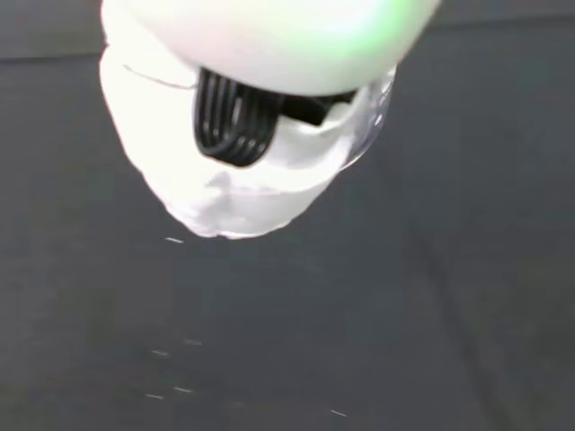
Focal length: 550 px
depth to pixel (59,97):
15.5 in
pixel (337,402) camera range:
9.3 in
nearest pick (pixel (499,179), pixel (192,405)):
Pixel (192,405)
